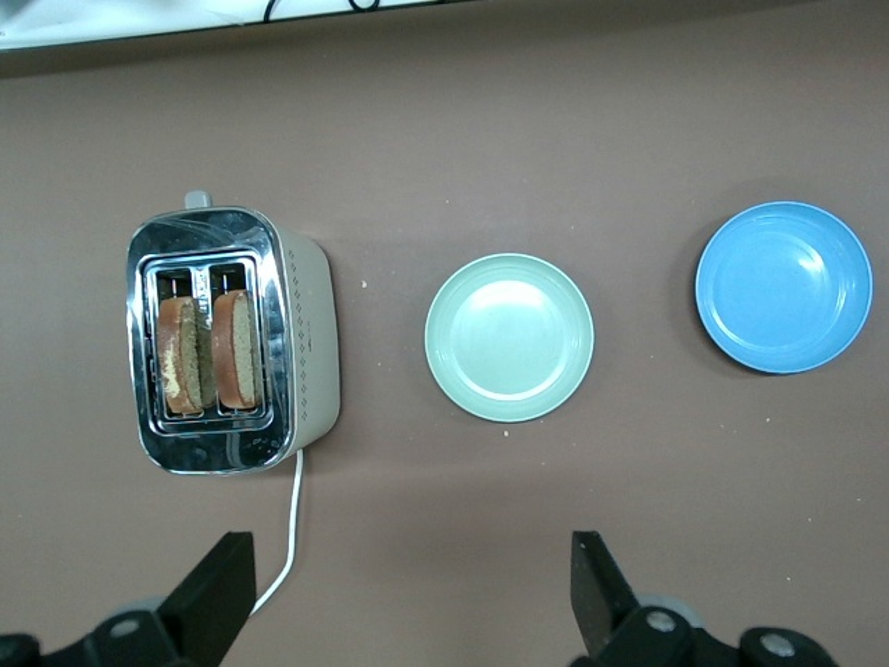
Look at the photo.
Prompt: If the toaster slid straight away from the gripper, which way would it move across this image, left or right?
Response: left

Prompt: When the gripper slides sideways to push the toaster, which side of the gripper leads, left or right, from the camera's view?
Response: left

